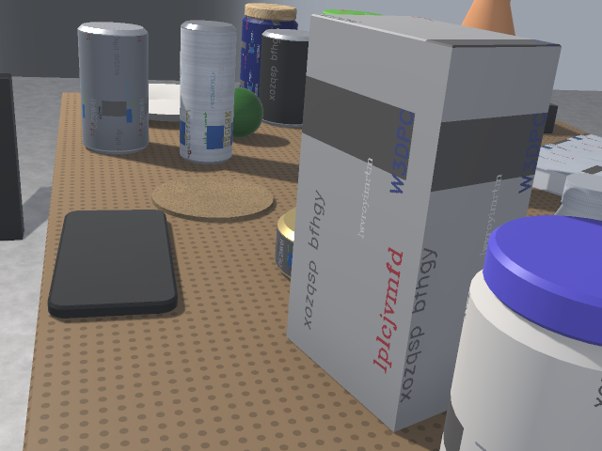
In terms of distance to the camera, which is greater: the coaster near (212,199) or the point at (569,131)? the point at (569,131)
For the phone near (113,265) and the box near (406,194), whose distance to the camera is larger? the phone
The point at (458,367) — depth? No need to be exact. Don't use digits. twenty-four centimetres
What's the depth to the point at (494,159)? No need to be exact. Don't use digits. thirty centimetres
Does the camera see the point at (29,256) at a greater distance than the point at (393,439)? yes
